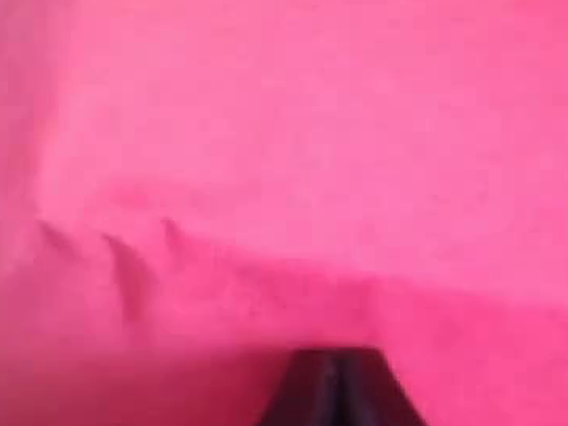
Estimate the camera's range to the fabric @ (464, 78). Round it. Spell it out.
Eleven centimetres

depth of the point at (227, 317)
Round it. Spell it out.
Eleven centimetres

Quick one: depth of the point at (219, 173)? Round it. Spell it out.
Eleven centimetres

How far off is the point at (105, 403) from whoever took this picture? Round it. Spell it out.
Twelve centimetres

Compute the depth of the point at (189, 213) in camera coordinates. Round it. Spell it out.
Eleven centimetres

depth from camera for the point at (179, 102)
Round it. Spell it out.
Eleven centimetres

